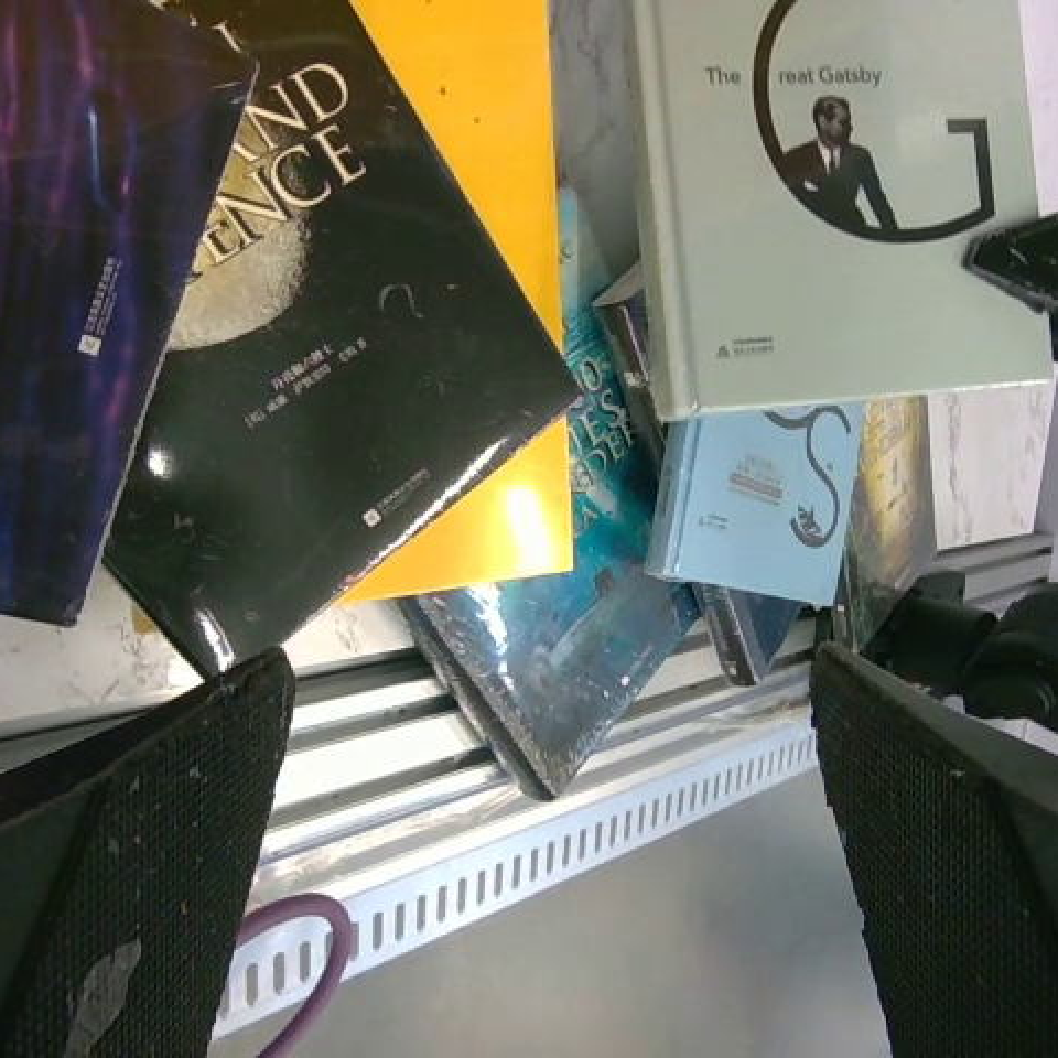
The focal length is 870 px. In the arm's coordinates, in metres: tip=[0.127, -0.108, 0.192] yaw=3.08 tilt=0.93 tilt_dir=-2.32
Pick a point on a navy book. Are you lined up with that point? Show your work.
Navy book: at (36, 144)
Where the gripper would land if lowered vertically: (248, 522)
Error right in the image ≈ -0.044 m
Error up in the image ≈ 0.096 m
Image right, in the arm's axes = (cos(yaw), sin(yaw)) = (cos(3.08), sin(3.08)) = (-0.998, 0.062)
Image up, in the arm's axes = (-sin(yaw), cos(yaw)) = (-0.062, -0.998)
Move = error right × image right + error up × image up = -0.044 × (-0.998, 0.062) + 0.096 × (-0.062, -0.998) = (0.038, -0.099) m
Target = tip + move = (0.127, -0.108) + (0.038, -0.099) = (0.165, -0.207) m
Length of the move = √(0.038² + (-0.099)²) = 0.106 m
Lined up (within 0.02 m)? 0.106 ≥ 0.02, so no
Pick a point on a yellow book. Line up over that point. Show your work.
Yellow book: at (470, 60)
Where the gripper would land if lowered vertically: (248, 522)
Error right in the image ≈ 0.091 m
Error up in the image ≈ 0.143 m
Image right, in the arm's axes = (cos(yaw), sin(yaw)) = (cos(3.08), sin(3.08)) = (-0.998, 0.062)
Image up, in the arm's axes = (-sin(yaw), cos(yaw)) = (-0.062, -0.998)
Move = error right × image right + error up × image up = 0.091 × (-0.998, 0.062) + 0.143 × (-0.062, -0.998) = (-0.100, -0.137) m
Target = tip + move = (0.127, -0.108) + (-0.100, -0.137) = (0.027, -0.245) m
Length of the move = √((-0.100)² + (-0.137)²) = 0.170 m
Lined up already (within 0.02 m)? 0.170 ≥ 0.02, so no
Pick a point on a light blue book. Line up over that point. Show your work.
Light blue book: at (754, 486)
Where the gripper would land if lowered vertically: (248, 522)
Error right in the image ≈ 0.233 m
Error up in the image ≈ -0.015 m (measured in the arm's xy plane; from this camera angle, the point appears above the landing spot)
Image right, in the arm's axes = (cos(yaw), sin(yaw)) = (cos(3.08), sin(3.08)) = (-0.998, 0.062)
Image up, in the arm's axes = (-sin(yaw), cos(yaw)) = (-0.062, -0.998)
Move = error right × image right + error up × image up = 0.233 × (-0.998, 0.062) + (-0.015) × (-0.062, -0.998) = (-0.232, 0.029) m
Target = tip + move = (0.127, -0.108) + (-0.232, 0.029) = (-0.105, -0.079) m
Length of the move = √((-0.232)² + 0.029²) = 0.234 m
Lined up already (within 0.02 m)? 0.234 ≥ 0.02, so no
